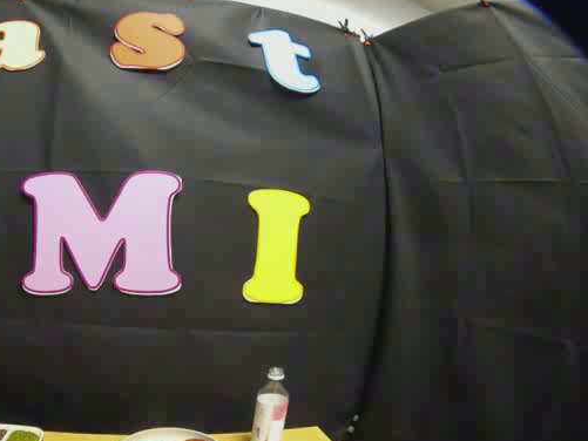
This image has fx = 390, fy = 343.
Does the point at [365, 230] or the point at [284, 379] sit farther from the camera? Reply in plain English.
The point at [365, 230] is farther.

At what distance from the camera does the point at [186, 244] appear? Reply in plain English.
Roughly 33.0 in.

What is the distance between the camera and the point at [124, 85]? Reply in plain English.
It's roughly 32.8 in from the lens.

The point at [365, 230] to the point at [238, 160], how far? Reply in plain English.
Around 16.5 in.

